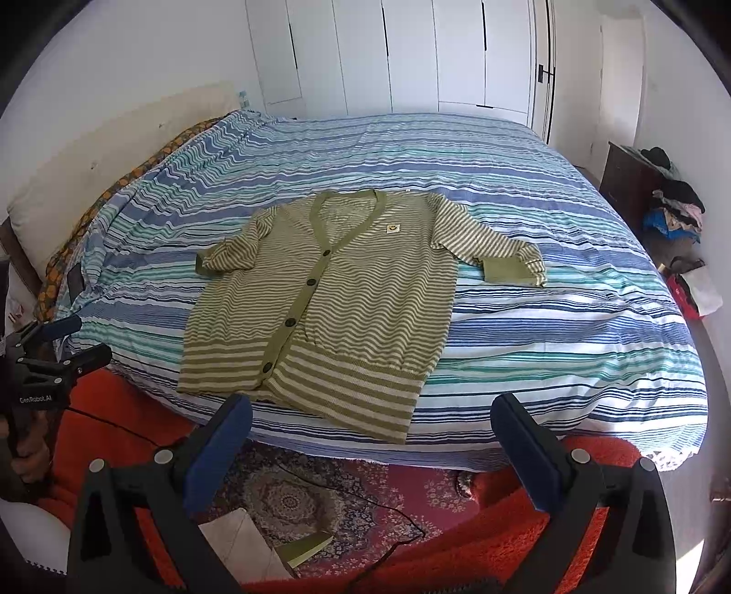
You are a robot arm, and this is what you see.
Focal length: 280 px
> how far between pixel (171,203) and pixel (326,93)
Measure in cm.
191.5 cm
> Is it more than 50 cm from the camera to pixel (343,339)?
No
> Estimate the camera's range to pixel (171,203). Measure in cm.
76.3 cm
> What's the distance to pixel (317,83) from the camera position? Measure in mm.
1803 mm
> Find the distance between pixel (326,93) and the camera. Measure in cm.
187.3 cm
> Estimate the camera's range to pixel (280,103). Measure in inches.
77.4 in
